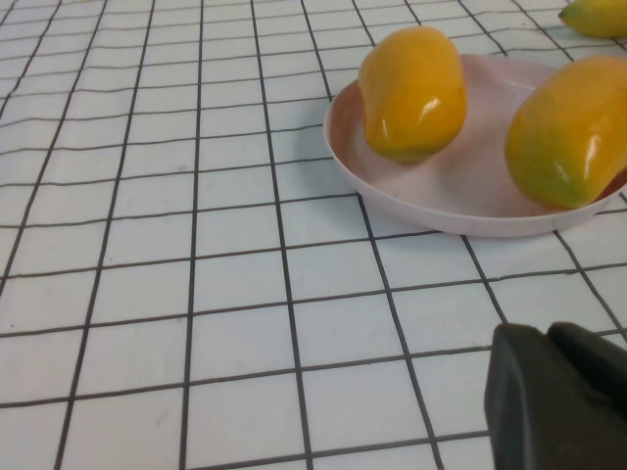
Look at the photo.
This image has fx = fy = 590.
**Which is nearer to us in this shot, the spot at pixel (367, 49) or the spot at pixel (507, 432)?**
The spot at pixel (507, 432).

**What's the length of the vector from the spot at pixel (367, 49) to the spot at pixel (274, 417)? Give it in centimetres.**
34.7 centimeters.

**For this image, determine the depth of the spot at pixel (274, 417). Give it in centimetres.**
24.4 centimeters.

**Which is farther away in this picture, the spot at pixel (617, 34) or the spot at pixel (473, 451)?**
The spot at pixel (617, 34).

**Distance of the spot at pixel (201, 194) from the lens? Give it in centimetres.**
35.9 centimeters.

**Tell me the distance between the camera and the spot at pixel (620, 250). Give it in centimetres.**
30.3 centimeters.

**Distance, the spot at pixel (617, 34) to the spot at pixel (473, 451)? Give it in centimetres.**
40.2 centimeters.

